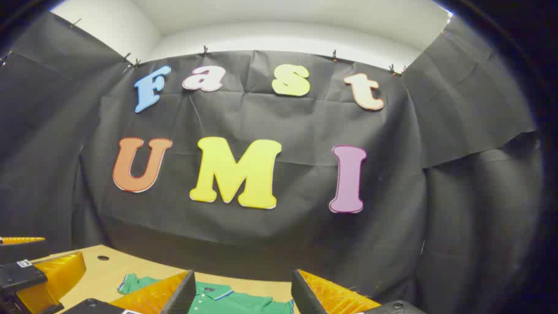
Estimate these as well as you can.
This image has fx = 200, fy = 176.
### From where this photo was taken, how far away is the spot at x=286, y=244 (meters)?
0.710 meters

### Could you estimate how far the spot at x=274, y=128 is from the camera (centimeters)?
87.8 centimeters

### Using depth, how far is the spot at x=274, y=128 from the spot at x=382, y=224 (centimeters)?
68.3 centimeters

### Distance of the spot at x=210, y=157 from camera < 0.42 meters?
no

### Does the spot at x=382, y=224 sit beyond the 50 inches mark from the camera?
no

